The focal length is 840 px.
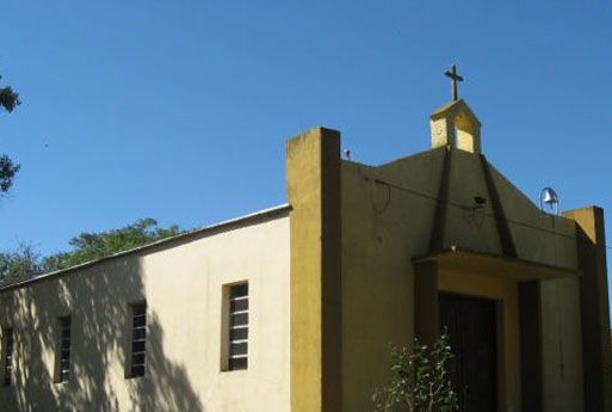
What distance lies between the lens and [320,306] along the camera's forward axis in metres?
13.4

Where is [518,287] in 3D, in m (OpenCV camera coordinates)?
(4.52, 1.73, 17.79)

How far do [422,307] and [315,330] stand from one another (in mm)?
2559

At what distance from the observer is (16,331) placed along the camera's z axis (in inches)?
893

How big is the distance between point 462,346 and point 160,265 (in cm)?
646

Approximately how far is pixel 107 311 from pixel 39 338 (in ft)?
12.0

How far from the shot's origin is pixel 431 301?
49.1 ft

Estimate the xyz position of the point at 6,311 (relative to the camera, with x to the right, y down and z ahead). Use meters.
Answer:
(-8.39, 2.94, 23.39)

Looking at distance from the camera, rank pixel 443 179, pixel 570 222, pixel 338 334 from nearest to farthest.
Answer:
pixel 338 334, pixel 443 179, pixel 570 222

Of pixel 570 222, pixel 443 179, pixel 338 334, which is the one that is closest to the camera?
pixel 338 334

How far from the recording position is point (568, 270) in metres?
16.8

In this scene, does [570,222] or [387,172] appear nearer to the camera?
[387,172]

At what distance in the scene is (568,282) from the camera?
62.4 ft

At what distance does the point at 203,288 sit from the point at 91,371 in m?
4.61

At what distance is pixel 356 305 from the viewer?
14.2 metres

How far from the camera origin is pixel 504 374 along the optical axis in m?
17.1

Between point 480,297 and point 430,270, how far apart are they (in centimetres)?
240

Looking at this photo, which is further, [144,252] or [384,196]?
[144,252]

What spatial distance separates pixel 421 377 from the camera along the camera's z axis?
7722 millimetres

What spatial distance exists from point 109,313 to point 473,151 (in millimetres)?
8824

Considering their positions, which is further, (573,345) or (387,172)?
(573,345)

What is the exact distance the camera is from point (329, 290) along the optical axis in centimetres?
1353

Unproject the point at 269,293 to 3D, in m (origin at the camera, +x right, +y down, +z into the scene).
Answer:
(-0.65, 1.53, 14.68)
